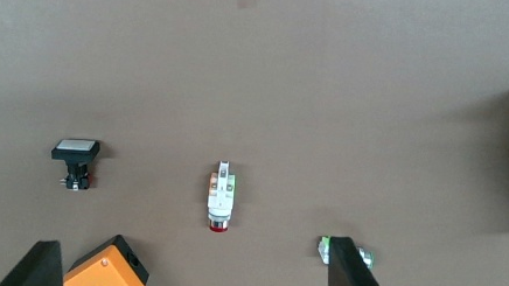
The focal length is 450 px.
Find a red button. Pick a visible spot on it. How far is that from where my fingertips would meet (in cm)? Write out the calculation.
Where the fingertips would meet: pixel (198, 249), depth ~ 16.4 cm
Red button: pixel (220, 197), depth ~ 54.2 cm
Ahead = object depth - fingertip depth = 54.2 - 16.4 = 37.8 cm
Right of the fingertips ~ 0.2 cm
Down from the fingertips ~ 8.0 cm
Distance = sqrt(ahead**2 + right**2 + down**2) = sqrt(37.8**2 + 0.2**2 + 8.0**2) = 38.6 cm
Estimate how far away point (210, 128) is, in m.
0.57
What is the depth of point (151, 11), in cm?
55.3
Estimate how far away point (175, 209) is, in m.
0.58
